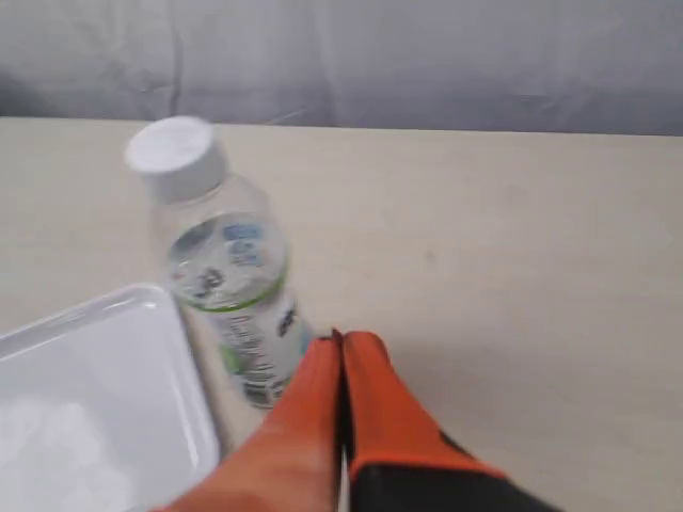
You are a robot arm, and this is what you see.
Depth to the spot at column 495, row 106, please. In mm, please.
593 millimeters
need distance the spot at column 114, row 258 to the spot at column 220, row 43
In mm, please.
271 millimeters
What depth would a depth sensor at the camera report for the spot at column 76, row 454? In mm, please.
373 millimeters
What depth does the camera see the spot at column 114, row 258 at? In mm, please.
502 millimeters
ok so the spot at column 443, row 367 and the spot at column 220, row 43, which one is further away from the camera in this shot
the spot at column 220, row 43
